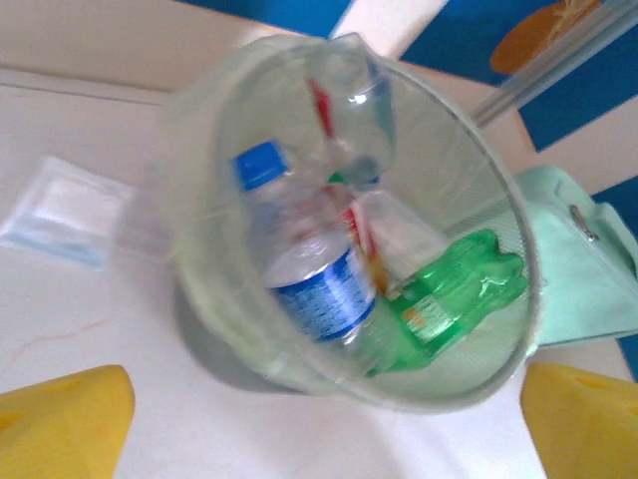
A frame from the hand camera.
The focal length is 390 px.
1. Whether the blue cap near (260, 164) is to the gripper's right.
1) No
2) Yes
1)
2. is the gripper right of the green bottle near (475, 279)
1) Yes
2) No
2)
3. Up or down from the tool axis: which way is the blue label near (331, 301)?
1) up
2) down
2)
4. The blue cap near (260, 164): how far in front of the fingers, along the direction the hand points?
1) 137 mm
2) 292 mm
1)
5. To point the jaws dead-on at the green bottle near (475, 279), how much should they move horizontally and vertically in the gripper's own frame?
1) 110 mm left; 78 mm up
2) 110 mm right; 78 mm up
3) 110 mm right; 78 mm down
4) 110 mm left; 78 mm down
3)
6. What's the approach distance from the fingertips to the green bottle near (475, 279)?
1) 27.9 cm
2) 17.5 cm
2)
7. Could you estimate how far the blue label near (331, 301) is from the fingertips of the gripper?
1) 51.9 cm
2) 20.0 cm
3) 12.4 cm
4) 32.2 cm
3)
